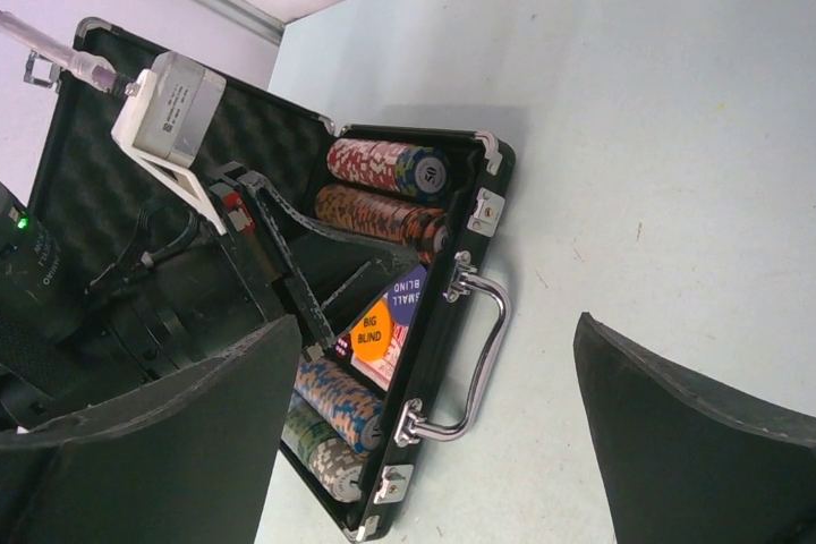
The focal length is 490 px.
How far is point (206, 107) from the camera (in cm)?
20.2
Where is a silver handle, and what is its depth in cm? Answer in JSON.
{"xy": [414, 430], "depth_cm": 32.3}
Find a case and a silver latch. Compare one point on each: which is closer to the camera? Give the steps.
Case: at (271, 138), depth ~ 45.4 cm
Silver latch: at (394, 484), depth ~ 33.1 cm
Comparison: 33.1 < 45.4
Closer: silver latch
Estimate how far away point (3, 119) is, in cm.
60.6
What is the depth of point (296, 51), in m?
0.679
